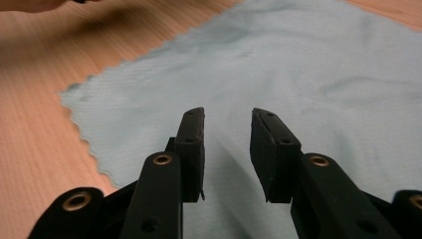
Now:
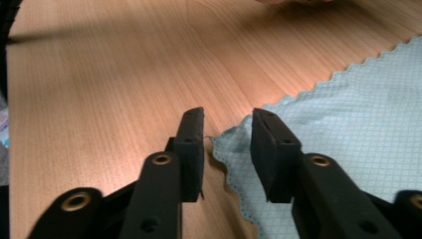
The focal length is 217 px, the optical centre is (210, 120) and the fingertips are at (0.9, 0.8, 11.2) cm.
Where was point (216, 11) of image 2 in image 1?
[89, 19]
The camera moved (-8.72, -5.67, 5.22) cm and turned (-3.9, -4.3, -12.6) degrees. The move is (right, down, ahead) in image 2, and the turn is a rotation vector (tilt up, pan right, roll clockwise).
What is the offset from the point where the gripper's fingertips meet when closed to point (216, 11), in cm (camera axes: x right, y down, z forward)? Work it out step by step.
In image 1: (89, 19)
Lens distortion: small
With the camera's turn undone = (89, 19) rotated by (3.9, 4.3, 12.6) degrees = (131, -18)
Disparity in x = 131 - 216 = -85 px
Pixels from centre = 131 - 210 = -79 px
Depth = (focal length * move right - pixels from centre * move ahead) / disparity = (217 * (-8.72) - (-79) * 5.22) / (-85) = (-1892.24 - (-412.38)) / (-85) = -1479.86 / (-85) = 17.4 cm
Right of the camera = (x - centre x) * depth / focal length = (216 - 210) * 17.4 / 217 = 0.5 cm
Down from the camera = (y - centre y) * depth / focal length = (11 - 120) * 17.4 / 217 = -8.7 cm
Offset = (right, down, depth) - fingertips = (0.5, -8.7, 17.4) - (0.9, 0.8, 11.2) = (-0.4, -9.5, 6.2) cm
Would the fingertips close on that exact spot? no
